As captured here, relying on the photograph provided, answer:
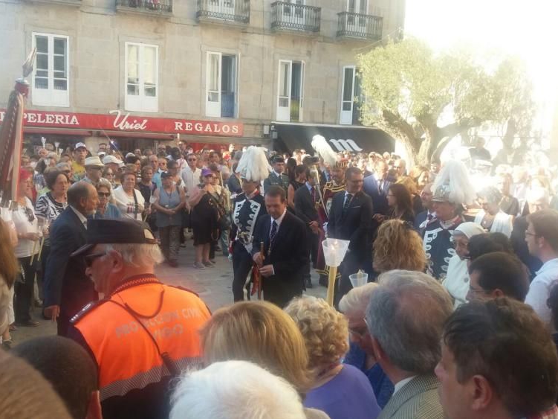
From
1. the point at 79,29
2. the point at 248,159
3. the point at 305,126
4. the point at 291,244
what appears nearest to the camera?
the point at 291,244

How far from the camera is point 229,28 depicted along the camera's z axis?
72.9 feet

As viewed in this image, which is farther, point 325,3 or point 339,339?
point 325,3

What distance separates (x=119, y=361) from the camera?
2296 millimetres

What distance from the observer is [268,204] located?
5.74 metres

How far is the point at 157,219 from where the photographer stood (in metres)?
9.65

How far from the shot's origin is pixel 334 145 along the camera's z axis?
78.2ft

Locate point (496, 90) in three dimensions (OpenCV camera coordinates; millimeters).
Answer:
(8173, -4462, 19904)

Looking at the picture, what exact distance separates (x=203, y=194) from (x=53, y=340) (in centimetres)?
790

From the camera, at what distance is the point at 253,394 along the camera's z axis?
1.42 m

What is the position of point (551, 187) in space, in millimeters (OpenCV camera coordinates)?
(4928, -403, 9548)

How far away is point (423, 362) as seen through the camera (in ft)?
6.99

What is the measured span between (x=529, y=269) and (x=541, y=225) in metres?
1.34

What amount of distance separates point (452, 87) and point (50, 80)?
48.6 feet

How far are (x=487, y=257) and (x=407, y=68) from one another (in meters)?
18.0

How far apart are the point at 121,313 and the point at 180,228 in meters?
7.63

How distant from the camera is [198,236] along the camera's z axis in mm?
9601

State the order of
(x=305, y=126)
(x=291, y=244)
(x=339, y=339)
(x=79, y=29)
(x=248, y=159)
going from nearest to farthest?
(x=339, y=339) < (x=291, y=244) < (x=248, y=159) < (x=79, y=29) < (x=305, y=126)

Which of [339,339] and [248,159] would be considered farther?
[248,159]

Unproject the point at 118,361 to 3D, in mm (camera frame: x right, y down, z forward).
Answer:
(-677, 640, 2294)

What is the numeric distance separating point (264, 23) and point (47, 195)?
18.4 metres

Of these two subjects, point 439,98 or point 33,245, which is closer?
point 33,245

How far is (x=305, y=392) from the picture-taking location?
2.10 meters
